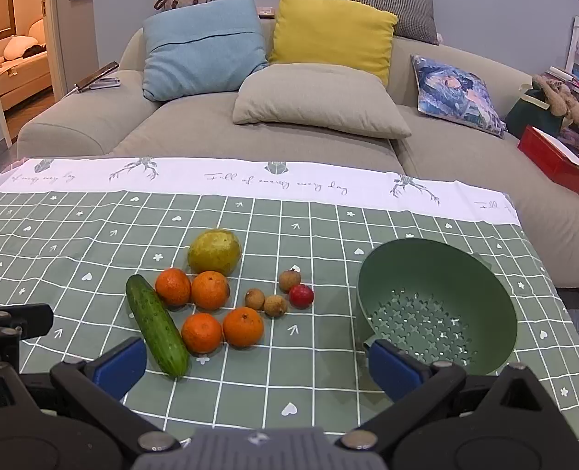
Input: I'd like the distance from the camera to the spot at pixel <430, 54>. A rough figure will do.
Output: Approximately 119 centimetres.
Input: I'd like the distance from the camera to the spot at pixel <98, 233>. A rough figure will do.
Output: Approximately 50 centimetres.
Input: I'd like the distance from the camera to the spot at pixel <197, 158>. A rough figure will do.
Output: Approximately 72 centimetres.
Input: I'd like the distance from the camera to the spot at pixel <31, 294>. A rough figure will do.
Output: Approximately 37 centimetres.
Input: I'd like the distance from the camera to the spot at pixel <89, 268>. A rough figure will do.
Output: Approximately 43 centimetres.
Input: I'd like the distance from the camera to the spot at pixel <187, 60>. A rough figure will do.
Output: Approximately 104 centimetres.
